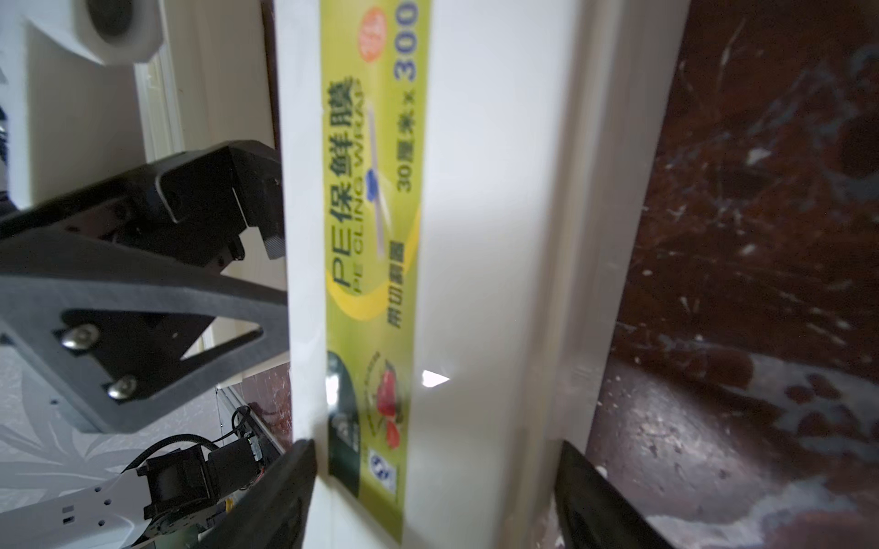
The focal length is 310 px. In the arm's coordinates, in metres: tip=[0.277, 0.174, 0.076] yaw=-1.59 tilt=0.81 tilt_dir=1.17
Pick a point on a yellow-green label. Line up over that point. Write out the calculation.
Yellow-green label: at (373, 35)
Where the gripper would land: (431, 452)
Error right in the picture ~ 0.005 m, ignoring height (the point only appears left of the landing spot because of the viewpoint)
Error up in the picture ~ 0.098 m
Picture right, in the arm's axes = (cos(yaw), sin(yaw)) = (cos(-1.59), sin(-1.59)) = (-0.019, -1.000)
Picture up, in the arm's axes = (-sin(yaw), cos(yaw)) = (1.000, -0.019)
Move = error right * picture right + error up * picture up = 0.005 * (-0.019, -1.000) + 0.098 * (1.000, -0.019) = (0.098, -0.007) m
Target = tip + move = (0.277, 0.174) + (0.098, -0.007) = (0.375, 0.167) m
Distance to move = sqrt(0.098**2 + (-0.007)**2) = 0.098 m
Lined up before the move (within 0.02 m)? 0.098 >= 0.02, so no
